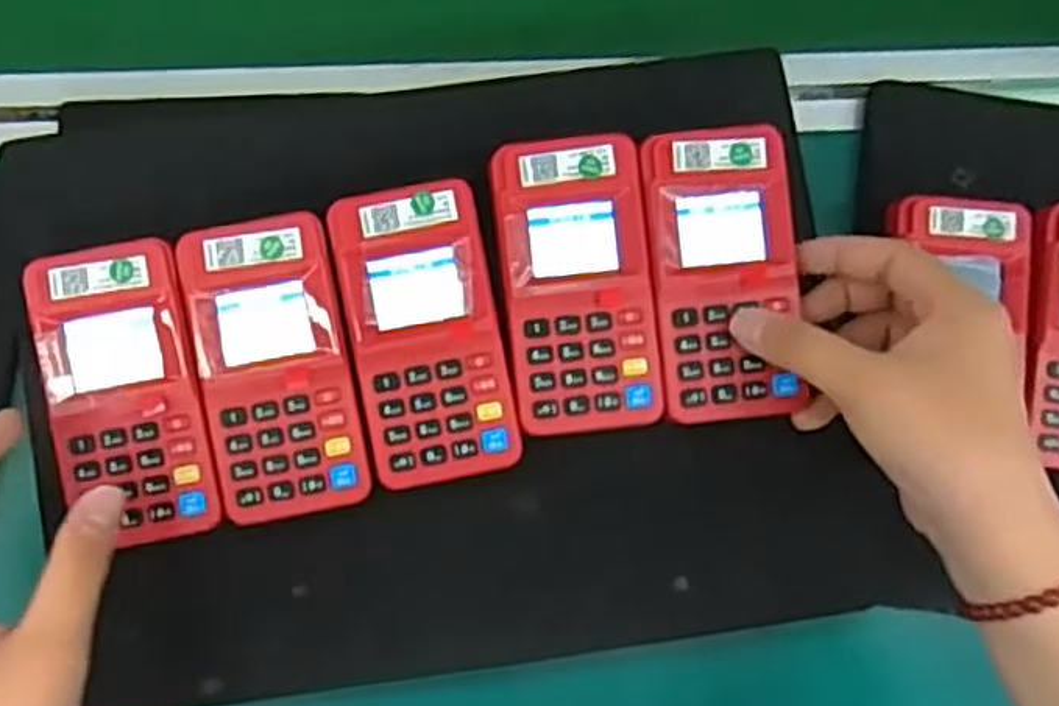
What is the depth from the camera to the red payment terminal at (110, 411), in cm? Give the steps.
Edges: (90, 249), (151, 543)
True span parallel to the image plane ~ 12.5 cm
Span in pixels = sqrt((151 - 90)**2 + (543 - 249)**2) = 300 px
Focal length ~ 960 px
Distance from the camera = focal length * true span / span in pixels = 960 * 12.5 / 300 = 40.0 cm
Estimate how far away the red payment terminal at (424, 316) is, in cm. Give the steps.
Edges: (396, 187), (453, 481)
True span parallel to the image plane ~ 12.6 cm
Span in pixels = sqrt((453 - 396)**2 + (481 - 187)**2) = 299 px
Distance from the camera = focal length * true span / span in pixels = 960 * 12.6 / 299 = 40.5 cm
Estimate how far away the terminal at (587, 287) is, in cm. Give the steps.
Edges: (559, 138), (593, 431)
True span parallel to the image plane ~ 12.5 cm
Span in pixels = sqrt((593 - 559)**2 + (431 - 138)**2) = 295 px
Distance from the camera = focal length * true span / span in pixels = 960 * 12.5 / 295 = 40.7 cm
